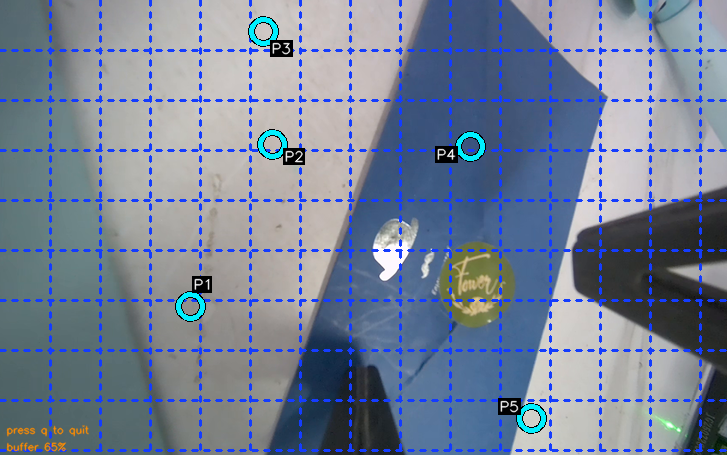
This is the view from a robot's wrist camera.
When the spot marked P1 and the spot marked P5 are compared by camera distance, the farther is the spot marked P5.
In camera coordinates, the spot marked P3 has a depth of 8.2 centimeters.
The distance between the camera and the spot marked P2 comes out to 8.5 centimeters.
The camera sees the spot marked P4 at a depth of 11.6 centimeters.
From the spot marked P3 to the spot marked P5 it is 19.0 centimeters.
